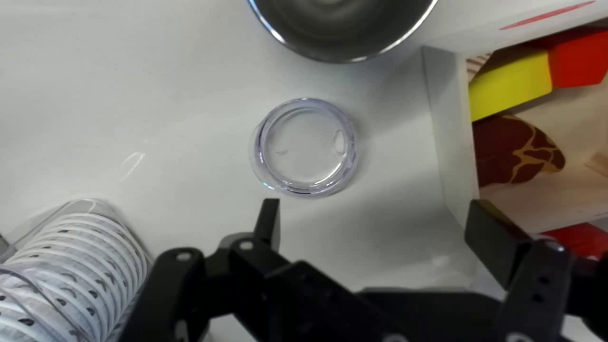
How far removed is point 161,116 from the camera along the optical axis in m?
0.258

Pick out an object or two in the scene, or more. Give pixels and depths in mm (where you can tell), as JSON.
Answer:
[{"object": "clear lid", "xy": [304, 147]}, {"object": "counter", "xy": [166, 95], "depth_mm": 252}]

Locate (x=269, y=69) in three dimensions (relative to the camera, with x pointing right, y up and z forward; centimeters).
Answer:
(-2.6, 7.3, 24.6)

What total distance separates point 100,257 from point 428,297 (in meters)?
0.246

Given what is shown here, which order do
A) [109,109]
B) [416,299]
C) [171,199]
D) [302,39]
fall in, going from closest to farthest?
[416,299] < [302,39] < [109,109] < [171,199]

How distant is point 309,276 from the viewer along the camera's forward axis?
9.2 cm

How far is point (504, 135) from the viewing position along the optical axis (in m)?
0.255

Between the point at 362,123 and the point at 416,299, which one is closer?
the point at 416,299

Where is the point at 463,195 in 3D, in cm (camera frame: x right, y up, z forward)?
(10.8, -1.6, 23.9)

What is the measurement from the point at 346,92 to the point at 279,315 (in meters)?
0.189

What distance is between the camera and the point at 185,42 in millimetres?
238

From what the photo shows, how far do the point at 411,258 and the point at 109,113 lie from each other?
10.87 inches

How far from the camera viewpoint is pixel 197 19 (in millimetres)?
232

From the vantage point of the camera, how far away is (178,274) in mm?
99

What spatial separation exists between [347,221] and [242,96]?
13.6 centimetres

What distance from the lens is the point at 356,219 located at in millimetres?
299

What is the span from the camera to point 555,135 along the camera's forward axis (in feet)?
0.876

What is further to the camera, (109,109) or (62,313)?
(109,109)
